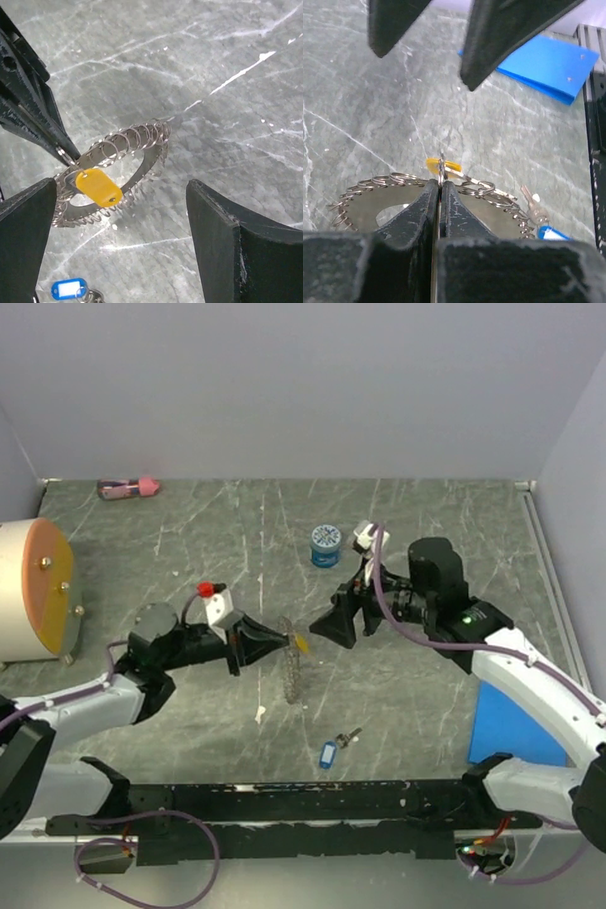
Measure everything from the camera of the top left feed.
Prompt: To grasp the yellow-headed key at (98, 187), what opening width is needed?
Response: 21 mm

Prompt: Let me know the depth of the yellow-headed key at (98, 187).
Response: 207 mm

Prompt: How far away does the blue key at (68, 290) sit from the point where this was shot?
Response: 339 mm

